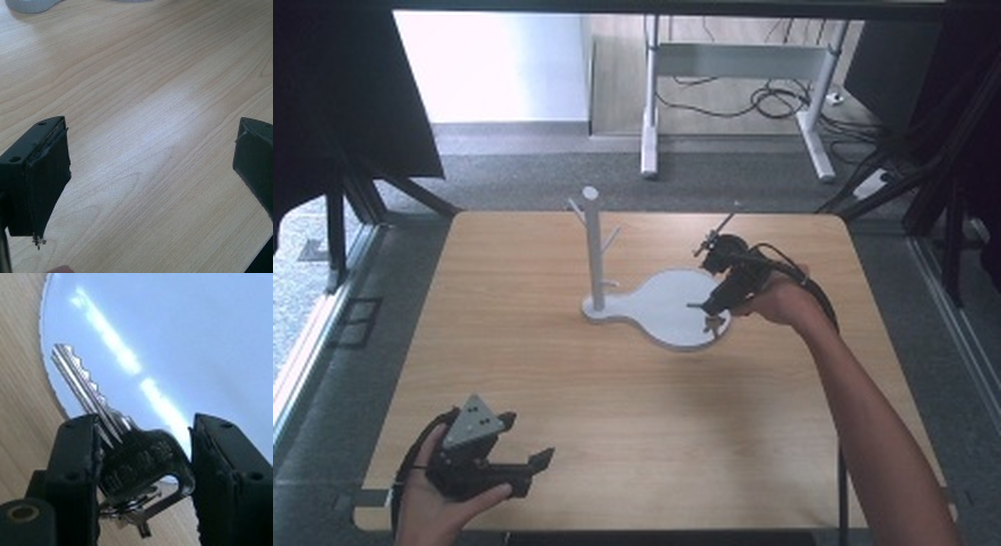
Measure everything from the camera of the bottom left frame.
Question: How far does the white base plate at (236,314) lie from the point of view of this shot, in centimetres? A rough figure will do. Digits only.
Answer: 22

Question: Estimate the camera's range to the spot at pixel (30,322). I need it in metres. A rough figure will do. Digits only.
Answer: 0.22

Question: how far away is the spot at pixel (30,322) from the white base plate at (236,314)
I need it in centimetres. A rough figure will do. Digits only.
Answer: 11

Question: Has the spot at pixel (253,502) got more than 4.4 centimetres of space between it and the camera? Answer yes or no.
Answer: yes

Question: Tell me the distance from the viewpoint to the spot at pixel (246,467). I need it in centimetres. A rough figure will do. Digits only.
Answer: 8

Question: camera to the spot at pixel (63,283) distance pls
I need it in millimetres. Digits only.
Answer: 213

